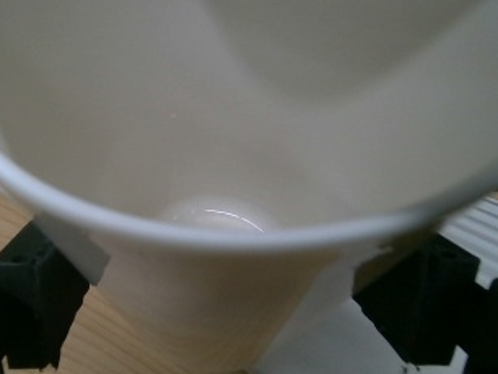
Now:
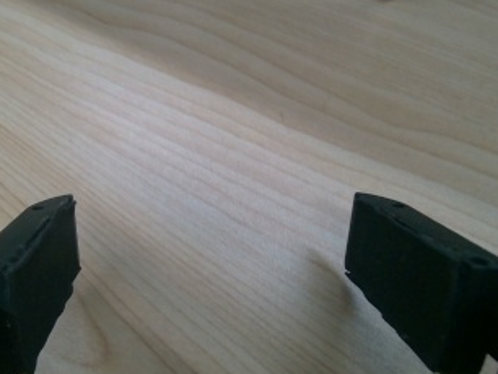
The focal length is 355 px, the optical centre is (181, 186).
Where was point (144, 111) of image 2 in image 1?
out of view
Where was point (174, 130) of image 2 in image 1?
out of view
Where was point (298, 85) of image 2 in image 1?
out of view
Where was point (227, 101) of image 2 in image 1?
out of view
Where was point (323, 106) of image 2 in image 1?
out of view
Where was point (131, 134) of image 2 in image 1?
out of view
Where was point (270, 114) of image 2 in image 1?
out of view
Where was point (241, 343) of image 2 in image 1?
out of view
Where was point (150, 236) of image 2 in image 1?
out of view
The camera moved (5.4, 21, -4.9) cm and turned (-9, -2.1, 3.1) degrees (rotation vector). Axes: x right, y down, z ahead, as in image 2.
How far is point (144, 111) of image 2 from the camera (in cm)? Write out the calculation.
In image 1: out of view, so can't triangulate
Depth by eye: about 14.1 cm
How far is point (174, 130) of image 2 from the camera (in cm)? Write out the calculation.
In image 1: out of view, so can't triangulate
Depth by eye: about 13.6 cm
